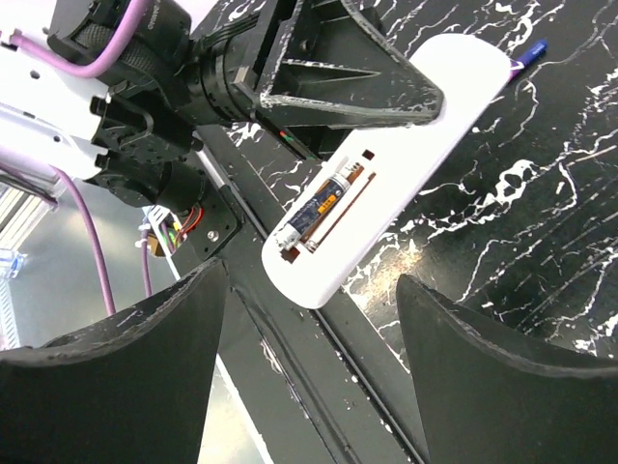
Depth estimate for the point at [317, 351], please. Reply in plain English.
Looking through the camera, the point at [317, 351] is about 37.8cm away.

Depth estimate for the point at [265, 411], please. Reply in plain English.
Looking through the camera, the point at [265, 411] is about 38.5cm away.

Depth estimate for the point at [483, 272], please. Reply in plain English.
Looking through the camera, the point at [483, 272] is about 32.5cm away.

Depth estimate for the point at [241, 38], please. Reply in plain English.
Looking through the camera, the point at [241, 38] is about 22.0cm away.

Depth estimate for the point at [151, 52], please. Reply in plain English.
Looking through the camera, the point at [151, 52] is about 21.8cm away.

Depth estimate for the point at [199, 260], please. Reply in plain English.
Looking through the camera, the point at [199, 260] is about 48.0cm away.

